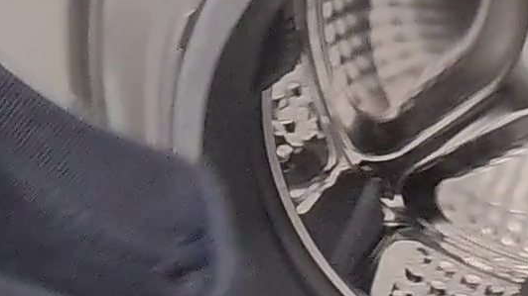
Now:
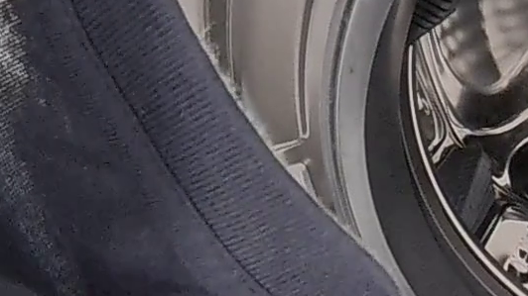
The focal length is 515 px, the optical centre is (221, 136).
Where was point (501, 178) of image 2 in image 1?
[394, 201]
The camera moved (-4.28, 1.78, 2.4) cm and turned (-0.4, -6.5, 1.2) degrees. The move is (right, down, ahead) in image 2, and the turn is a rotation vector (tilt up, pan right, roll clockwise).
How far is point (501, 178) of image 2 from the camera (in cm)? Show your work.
Match in image 1: (394, 201)
Lens distortion: too large to triangulate
Depth by eye ≈ 50.7 cm
